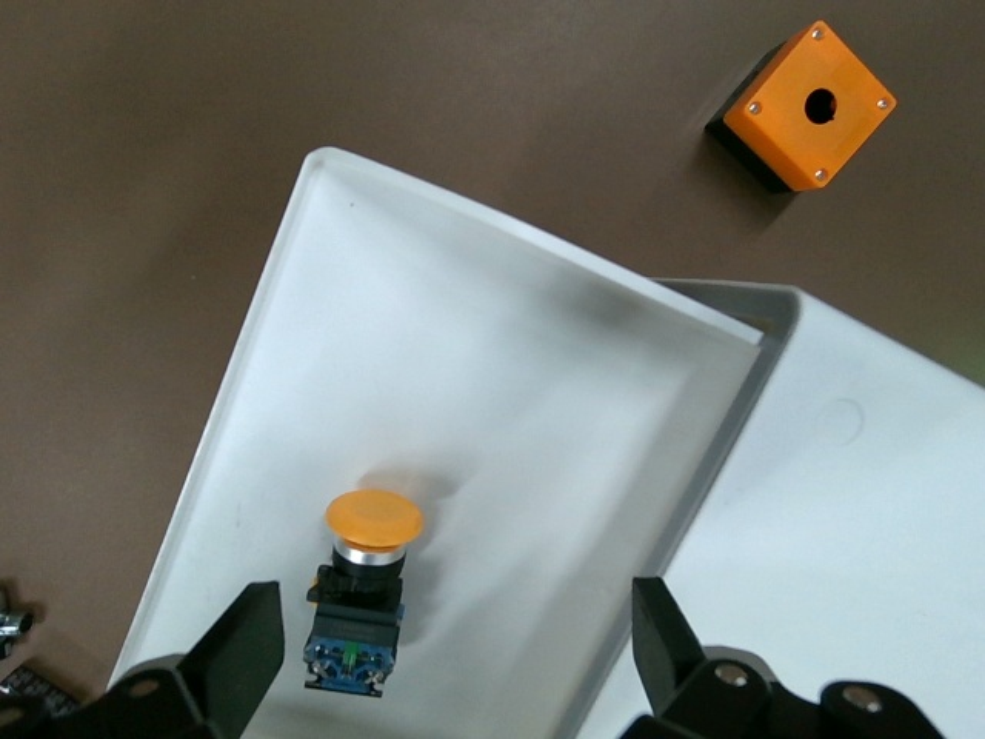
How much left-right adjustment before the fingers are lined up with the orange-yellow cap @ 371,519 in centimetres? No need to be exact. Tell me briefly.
Probably 4 centimetres left.
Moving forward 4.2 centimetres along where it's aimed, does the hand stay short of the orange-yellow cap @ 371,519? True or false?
true
